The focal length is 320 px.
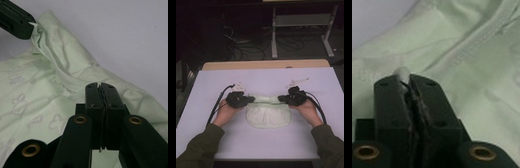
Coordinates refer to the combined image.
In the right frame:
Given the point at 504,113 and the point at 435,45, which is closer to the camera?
the point at 435,45

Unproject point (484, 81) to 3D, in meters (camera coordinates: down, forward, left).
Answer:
(-0.001, 0.179, -0.025)

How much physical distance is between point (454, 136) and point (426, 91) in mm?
18

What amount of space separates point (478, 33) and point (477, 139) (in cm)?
5.1

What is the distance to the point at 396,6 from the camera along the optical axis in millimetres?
202

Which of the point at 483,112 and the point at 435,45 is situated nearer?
the point at 435,45

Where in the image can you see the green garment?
(474, 54)

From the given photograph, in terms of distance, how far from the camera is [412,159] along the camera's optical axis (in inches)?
2.94

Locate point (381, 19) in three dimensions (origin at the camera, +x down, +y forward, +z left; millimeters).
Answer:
(-40, 193, 34)

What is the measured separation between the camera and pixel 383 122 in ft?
0.24

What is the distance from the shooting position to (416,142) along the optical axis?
76mm

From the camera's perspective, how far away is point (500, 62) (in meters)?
0.19

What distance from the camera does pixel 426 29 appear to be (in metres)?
0.15

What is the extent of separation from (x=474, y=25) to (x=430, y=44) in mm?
32

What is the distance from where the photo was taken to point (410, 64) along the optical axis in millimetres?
124

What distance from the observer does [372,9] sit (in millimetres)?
195

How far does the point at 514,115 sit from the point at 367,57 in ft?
0.30
